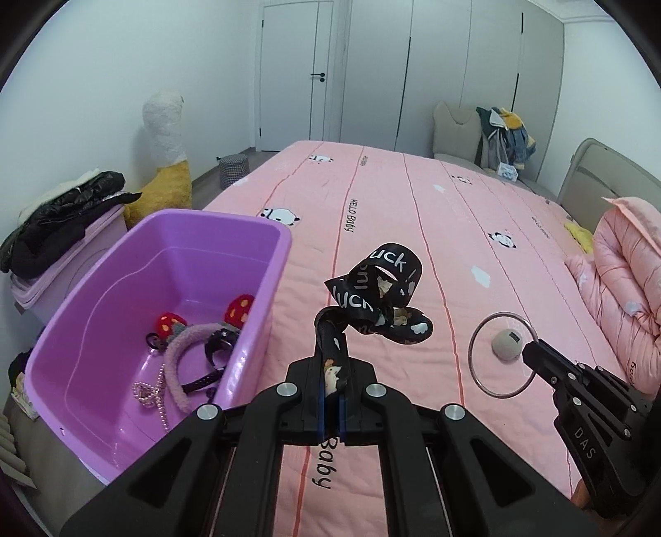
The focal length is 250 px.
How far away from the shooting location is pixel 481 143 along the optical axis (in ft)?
5.33

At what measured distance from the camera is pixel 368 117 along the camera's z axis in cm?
192.7

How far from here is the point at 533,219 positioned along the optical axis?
97.4 centimetres

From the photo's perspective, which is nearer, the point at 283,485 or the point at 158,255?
the point at 283,485

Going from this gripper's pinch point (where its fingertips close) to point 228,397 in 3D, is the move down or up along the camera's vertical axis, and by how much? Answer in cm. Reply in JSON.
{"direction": "down", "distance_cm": 5.4}

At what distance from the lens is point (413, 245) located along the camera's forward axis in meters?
0.67

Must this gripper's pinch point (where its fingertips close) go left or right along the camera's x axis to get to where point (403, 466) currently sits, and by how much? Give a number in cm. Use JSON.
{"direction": "right", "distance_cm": 1.6}

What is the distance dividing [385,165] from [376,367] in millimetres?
1075

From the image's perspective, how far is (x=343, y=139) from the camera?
2.11 metres

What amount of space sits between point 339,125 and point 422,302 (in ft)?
6.97

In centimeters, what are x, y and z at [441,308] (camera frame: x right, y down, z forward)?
(23.5, 6.8, 50.4)

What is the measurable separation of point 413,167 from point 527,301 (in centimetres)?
94.2

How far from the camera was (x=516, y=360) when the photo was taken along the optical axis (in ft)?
1.31

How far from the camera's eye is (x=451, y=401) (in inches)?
13.72

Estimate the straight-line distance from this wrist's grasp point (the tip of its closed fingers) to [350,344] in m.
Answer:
0.31

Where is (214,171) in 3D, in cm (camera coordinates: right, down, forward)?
(-119.5, -107.8, 224.3)

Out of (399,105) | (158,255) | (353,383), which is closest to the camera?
(353,383)

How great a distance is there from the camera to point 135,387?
26.0 cm

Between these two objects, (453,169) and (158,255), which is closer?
(158,255)

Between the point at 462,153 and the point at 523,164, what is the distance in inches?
21.41

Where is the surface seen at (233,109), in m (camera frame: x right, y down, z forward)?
(-1.082, -1.844, 2.201)

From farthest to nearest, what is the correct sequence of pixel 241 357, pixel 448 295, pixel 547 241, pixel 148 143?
pixel 148 143, pixel 547 241, pixel 448 295, pixel 241 357

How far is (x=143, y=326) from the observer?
33.1 cm

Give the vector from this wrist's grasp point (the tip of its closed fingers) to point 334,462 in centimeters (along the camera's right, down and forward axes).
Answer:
(0.5, 21.5, 14.4)

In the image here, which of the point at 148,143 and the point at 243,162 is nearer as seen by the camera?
the point at 148,143

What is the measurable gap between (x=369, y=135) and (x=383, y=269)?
2336mm

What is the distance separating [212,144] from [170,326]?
8.033 ft
